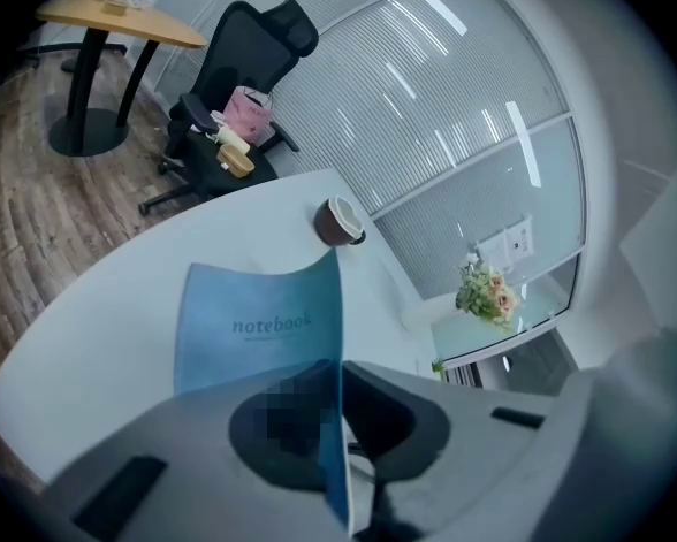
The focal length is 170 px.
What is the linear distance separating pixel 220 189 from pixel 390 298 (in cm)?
74.2

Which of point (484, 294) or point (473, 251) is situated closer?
point (484, 294)

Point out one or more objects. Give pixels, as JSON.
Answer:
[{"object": "cover", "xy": [259, 319]}]

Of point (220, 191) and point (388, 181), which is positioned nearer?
point (220, 191)

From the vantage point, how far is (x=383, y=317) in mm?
420

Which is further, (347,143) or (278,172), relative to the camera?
(278,172)

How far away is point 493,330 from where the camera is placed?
1.456 meters

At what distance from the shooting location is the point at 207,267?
0.432 feet

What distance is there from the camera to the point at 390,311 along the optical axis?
474mm

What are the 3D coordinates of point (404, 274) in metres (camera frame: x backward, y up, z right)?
(-0.899, -0.018, 0.356)

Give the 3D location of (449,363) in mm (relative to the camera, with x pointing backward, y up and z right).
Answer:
(-1688, -1078, 1307)

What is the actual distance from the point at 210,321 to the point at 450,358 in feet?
7.834

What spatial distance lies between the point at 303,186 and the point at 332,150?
27.40 inches

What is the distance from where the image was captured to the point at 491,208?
85.1cm

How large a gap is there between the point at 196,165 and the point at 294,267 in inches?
26.67

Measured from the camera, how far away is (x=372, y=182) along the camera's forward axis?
939 millimetres

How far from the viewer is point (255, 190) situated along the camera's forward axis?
236mm

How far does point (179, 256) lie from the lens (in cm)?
11.7
